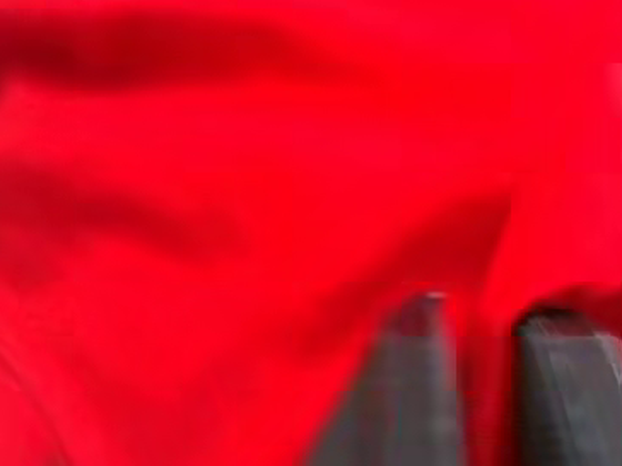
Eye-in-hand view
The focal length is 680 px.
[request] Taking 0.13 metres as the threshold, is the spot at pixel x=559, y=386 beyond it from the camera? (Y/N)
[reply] N
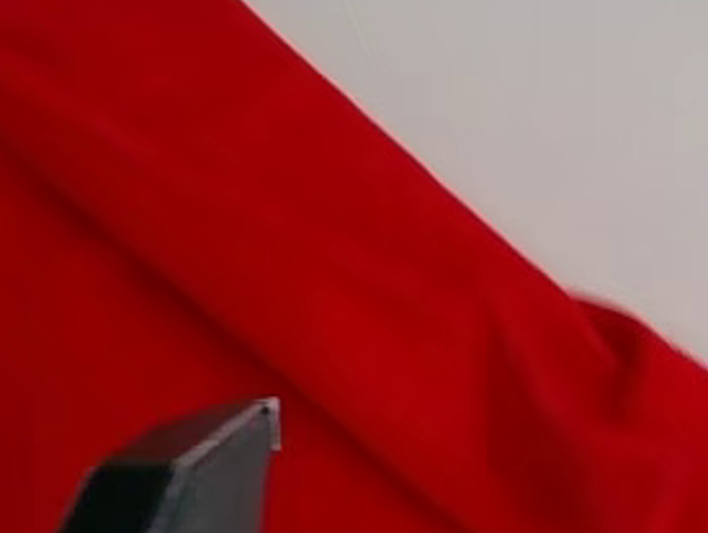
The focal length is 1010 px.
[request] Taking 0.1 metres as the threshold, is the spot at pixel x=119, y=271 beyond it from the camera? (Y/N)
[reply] Y
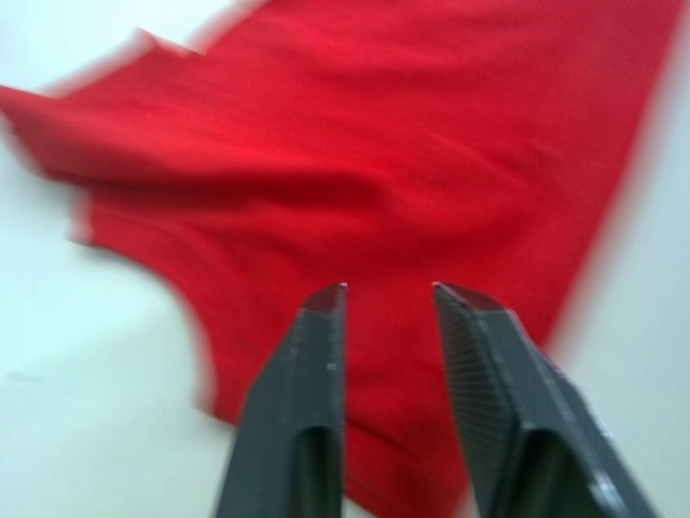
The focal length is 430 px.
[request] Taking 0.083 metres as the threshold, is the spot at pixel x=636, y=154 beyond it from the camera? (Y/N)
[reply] Y
